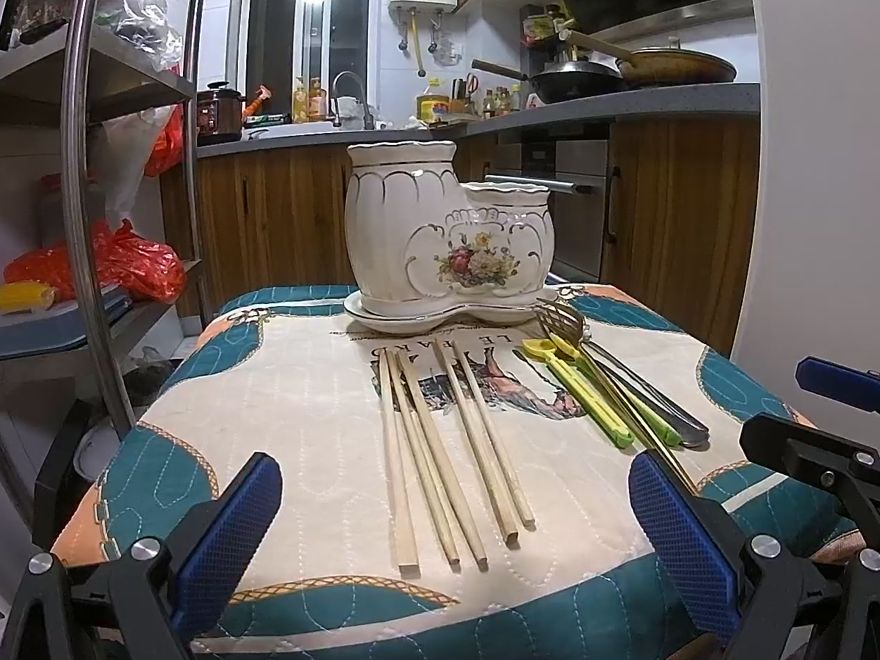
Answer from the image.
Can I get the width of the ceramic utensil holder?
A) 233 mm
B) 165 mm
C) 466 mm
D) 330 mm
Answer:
B
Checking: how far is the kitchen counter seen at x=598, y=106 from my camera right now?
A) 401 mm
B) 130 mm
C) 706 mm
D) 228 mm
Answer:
C
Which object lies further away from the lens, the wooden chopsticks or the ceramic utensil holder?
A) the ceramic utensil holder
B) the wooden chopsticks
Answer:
A
